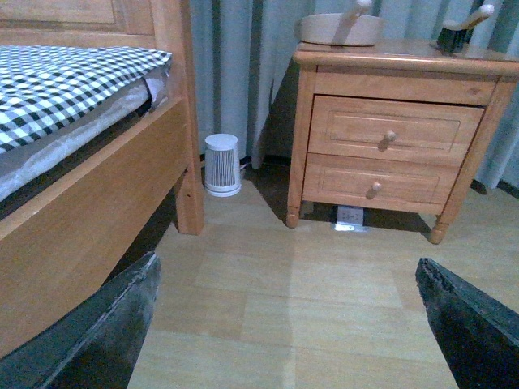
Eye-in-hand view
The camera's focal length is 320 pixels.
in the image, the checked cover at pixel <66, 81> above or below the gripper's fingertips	above
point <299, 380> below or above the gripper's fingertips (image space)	below
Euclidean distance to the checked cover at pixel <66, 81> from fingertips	17in
